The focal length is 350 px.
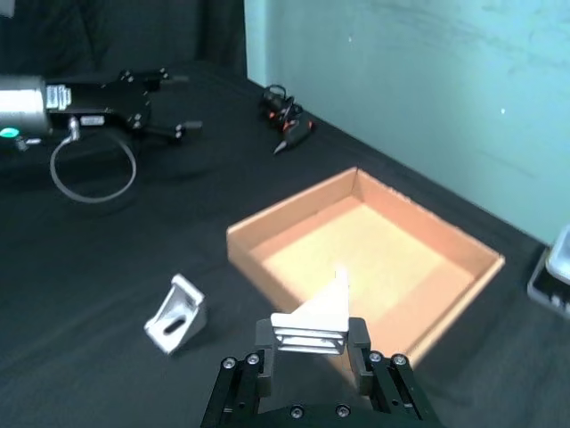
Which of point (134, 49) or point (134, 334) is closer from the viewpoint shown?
point (134, 334)

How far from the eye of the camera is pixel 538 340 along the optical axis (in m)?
0.331

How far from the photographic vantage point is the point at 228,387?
125mm

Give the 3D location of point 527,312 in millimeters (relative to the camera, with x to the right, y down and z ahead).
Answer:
(249, 100, 355)

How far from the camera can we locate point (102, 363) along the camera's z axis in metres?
0.274

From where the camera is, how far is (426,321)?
33.4 cm

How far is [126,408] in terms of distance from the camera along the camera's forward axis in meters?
0.252

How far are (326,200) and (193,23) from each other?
69.1 centimetres

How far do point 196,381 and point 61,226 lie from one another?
0.237 metres

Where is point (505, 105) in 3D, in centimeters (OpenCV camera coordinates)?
(41.3, -20.4, 65.0)

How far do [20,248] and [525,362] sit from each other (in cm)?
49.6

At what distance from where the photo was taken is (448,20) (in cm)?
66.9

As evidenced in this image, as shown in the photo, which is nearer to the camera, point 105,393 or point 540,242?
point 105,393

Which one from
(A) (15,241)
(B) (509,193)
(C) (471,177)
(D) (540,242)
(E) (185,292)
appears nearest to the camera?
(E) (185,292)

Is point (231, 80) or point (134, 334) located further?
point (231, 80)

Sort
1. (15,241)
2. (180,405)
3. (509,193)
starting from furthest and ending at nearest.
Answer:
1. (509,193)
2. (15,241)
3. (180,405)

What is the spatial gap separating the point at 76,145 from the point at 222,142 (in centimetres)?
20.9

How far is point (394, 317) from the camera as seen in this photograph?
0.332 metres

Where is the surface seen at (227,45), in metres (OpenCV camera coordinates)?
(-0.160, -0.478, 0.983)

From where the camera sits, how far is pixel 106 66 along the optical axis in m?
0.811

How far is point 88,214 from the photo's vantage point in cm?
40.0

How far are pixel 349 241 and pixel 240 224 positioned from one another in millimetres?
133

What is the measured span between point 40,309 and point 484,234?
49.2cm
